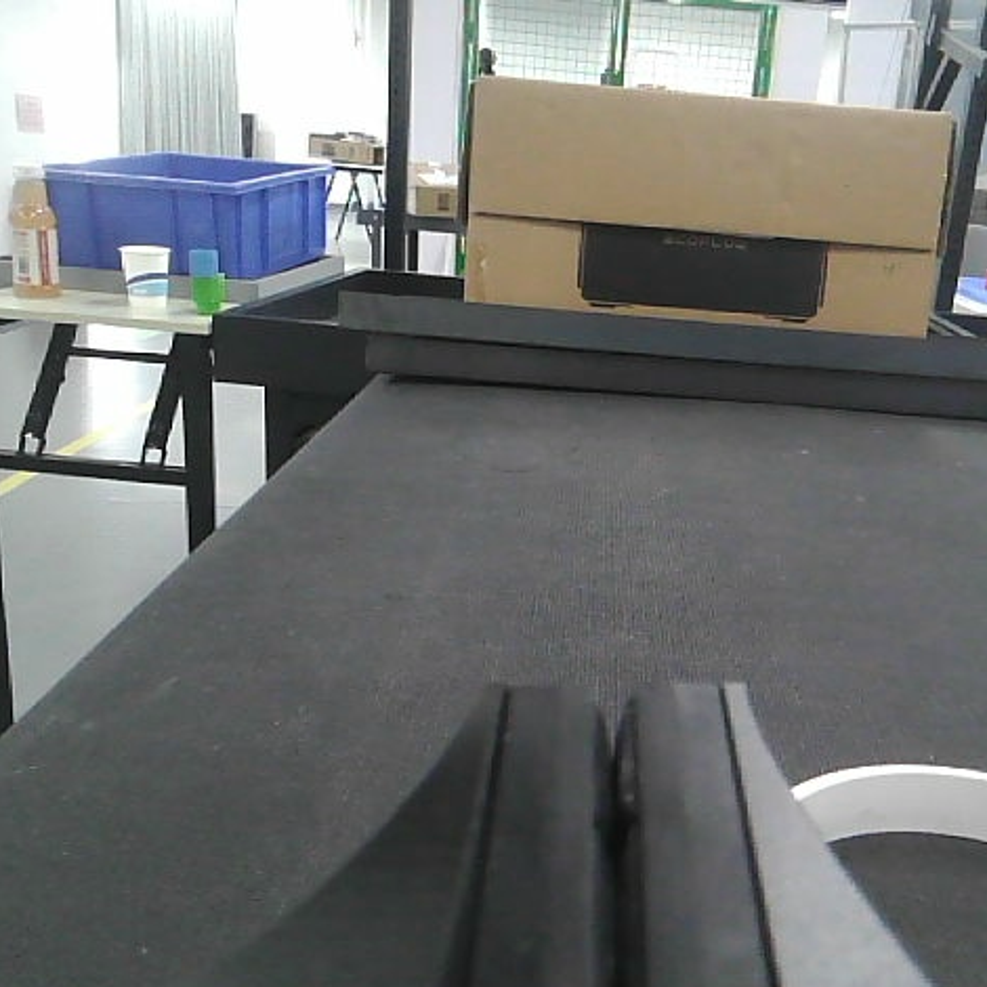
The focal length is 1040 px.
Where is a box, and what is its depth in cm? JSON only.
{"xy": [670, 204], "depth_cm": 106.2}
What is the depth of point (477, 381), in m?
1.010
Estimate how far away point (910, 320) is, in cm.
109.7
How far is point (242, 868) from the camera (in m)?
0.344
